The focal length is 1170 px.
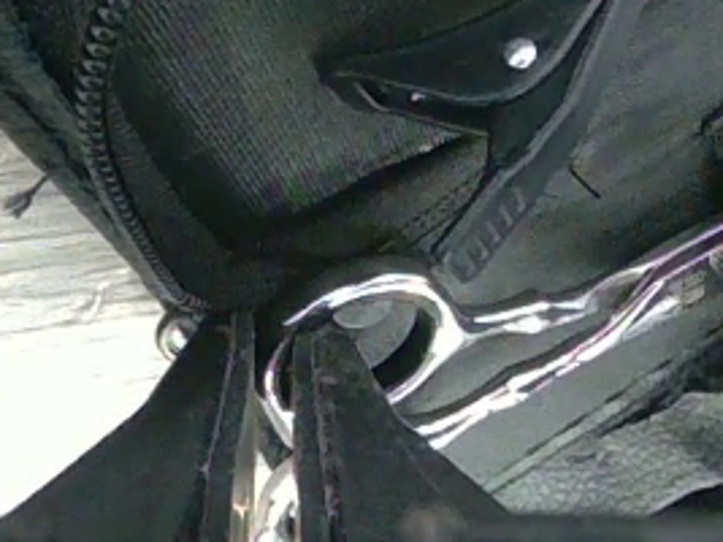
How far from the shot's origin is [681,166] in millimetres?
171

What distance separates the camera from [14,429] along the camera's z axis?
159mm

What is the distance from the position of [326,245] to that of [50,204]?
3.5cm

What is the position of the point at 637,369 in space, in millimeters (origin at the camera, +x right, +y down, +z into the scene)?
(44, 15, 190)

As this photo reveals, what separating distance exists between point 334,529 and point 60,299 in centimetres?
7.8

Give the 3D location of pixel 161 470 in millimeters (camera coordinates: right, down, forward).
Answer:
(-16, 16, 93)

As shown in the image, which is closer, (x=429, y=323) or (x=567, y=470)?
(x=429, y=323)

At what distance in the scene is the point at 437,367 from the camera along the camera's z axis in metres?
0.169

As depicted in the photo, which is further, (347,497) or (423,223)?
(423,223)

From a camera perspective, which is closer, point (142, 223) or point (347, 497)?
point (347, 497)

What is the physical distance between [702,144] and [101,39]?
0.093 metres

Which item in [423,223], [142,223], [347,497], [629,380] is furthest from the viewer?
[629,380]

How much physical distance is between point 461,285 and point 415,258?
12 mm

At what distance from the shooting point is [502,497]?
200 millimetres

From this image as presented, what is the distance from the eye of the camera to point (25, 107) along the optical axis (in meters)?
0.125

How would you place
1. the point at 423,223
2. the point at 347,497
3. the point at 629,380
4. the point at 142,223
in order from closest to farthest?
the point at 347,497
the point at 142,223
the point at 423,223
the point at 629,380

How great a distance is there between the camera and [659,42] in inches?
6.11

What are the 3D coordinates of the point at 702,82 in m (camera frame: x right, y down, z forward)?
(0.047, -0.026, 0.163)

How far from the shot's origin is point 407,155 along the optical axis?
5.80 inches

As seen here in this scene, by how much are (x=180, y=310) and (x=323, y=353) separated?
0.027 metres

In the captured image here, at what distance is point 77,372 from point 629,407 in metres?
0.091

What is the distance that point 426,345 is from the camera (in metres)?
0.161

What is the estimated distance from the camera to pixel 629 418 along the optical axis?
19.8 centimetres
